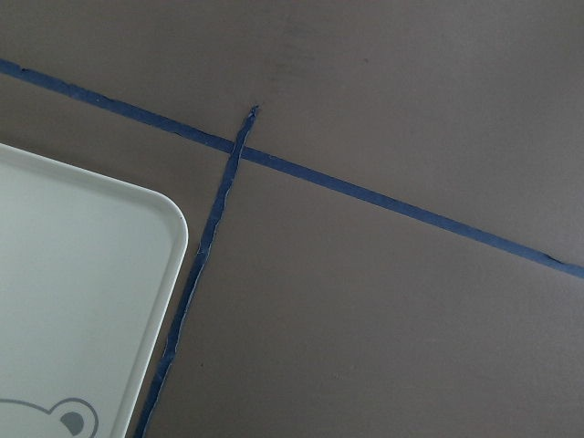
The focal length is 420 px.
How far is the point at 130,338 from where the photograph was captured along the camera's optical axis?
0.309m

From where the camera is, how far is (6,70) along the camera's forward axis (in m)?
0.308

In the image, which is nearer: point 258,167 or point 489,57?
point 258,167

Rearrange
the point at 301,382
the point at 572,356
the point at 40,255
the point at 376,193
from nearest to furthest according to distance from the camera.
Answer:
the point at 40,255 → the point at 301,382 → the point at 376,193 → the point at 572,356

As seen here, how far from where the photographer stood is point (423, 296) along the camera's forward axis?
1.170 ft

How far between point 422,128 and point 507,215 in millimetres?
109

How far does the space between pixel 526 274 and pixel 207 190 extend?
28.6cm

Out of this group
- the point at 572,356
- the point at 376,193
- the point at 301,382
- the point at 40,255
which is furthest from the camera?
the point at 572,356

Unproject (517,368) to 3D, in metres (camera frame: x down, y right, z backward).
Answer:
(0.128, 0.196, -0.368)

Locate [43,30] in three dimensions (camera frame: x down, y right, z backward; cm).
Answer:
(-14.2, -18.6, -31.5)

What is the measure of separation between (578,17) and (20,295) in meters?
0.541

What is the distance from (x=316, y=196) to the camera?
0.345 metres

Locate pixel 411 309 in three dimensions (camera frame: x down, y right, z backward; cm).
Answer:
(7.4, 9.9, -35.4)

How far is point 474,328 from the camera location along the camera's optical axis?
1.191 ft

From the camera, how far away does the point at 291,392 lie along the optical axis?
1.085 feet

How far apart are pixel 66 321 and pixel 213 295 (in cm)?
10.5

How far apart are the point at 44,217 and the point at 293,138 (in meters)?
0.195

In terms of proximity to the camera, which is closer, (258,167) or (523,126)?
(258,167)

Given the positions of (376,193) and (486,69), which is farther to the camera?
(486,69)

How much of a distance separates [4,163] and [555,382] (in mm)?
481

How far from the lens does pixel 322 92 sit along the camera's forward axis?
1.155 ft

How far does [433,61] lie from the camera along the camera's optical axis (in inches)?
14.69

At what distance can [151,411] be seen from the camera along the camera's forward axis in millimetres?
310
